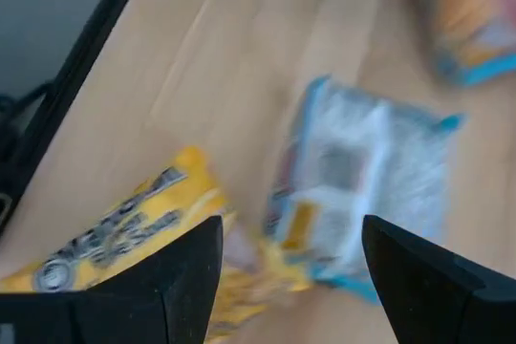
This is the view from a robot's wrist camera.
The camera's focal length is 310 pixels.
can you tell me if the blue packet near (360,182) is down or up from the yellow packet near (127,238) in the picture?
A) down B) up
B) up

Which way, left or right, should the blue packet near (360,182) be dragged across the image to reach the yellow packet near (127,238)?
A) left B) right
A) left

